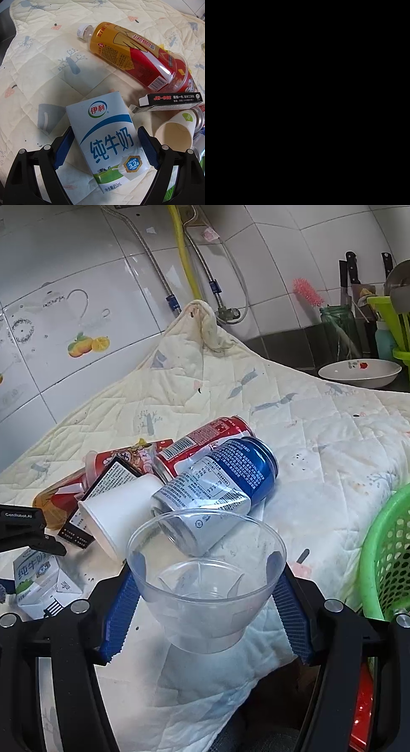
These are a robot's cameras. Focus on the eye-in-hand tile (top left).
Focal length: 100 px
Of the quilted cloth at x=34, y=78 and the black box at x=173, y=100, which lies nearer to the camera?
(A) the black box (B) the quilted cloth
A
I'd like the distance from the camera to the orange-and-red bottle at x=131, y=53.
(A) 11.5 centimeters (B) 23.8 centimeters
A
Need depth of the spot at x=131, y=160 from the camera.
(A) 8.7 centimeters (B) 31.6 centimeters (C) 16.6 centimeters
A
